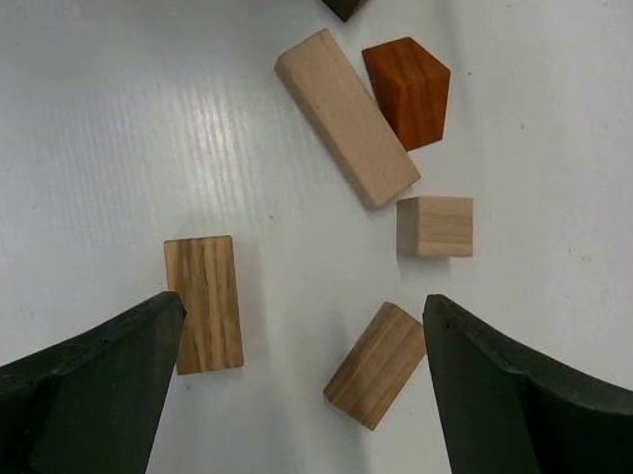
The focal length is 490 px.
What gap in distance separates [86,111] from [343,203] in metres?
0.133

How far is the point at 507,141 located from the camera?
0.915ft

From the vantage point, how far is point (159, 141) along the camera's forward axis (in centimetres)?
24.0

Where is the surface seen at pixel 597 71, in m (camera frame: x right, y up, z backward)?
(0.168, 0.099, -0.291)

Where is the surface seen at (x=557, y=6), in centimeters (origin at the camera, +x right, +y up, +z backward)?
(14.1, 13.5, -28.5)

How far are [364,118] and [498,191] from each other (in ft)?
0.301

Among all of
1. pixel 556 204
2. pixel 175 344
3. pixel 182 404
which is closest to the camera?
pixel 175 344

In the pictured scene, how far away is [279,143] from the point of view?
252 millimetres

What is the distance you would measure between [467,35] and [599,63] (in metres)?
0.088

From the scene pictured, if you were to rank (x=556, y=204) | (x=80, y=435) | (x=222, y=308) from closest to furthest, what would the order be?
(x=80, y=435) < (x=222, y=308) < (x=556, y=204)

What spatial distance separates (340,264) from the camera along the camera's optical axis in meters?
0.259

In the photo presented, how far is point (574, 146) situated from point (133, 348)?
27.4cm

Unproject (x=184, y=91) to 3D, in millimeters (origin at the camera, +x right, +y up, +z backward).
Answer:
(-65, 71, -242)

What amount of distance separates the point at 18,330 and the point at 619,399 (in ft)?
0.792

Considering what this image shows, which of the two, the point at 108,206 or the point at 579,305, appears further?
the point at 579,305

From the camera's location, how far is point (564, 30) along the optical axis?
0.287 metres

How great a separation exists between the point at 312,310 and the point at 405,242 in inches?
2.37

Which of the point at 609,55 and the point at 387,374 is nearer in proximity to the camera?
the point at 387,374

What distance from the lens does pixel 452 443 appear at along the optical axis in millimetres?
118

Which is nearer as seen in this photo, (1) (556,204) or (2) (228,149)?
(2) (228,149)

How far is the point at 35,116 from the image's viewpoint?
22.8cm

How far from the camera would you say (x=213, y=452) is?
24.5 cm

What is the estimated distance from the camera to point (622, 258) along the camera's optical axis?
29.5cm
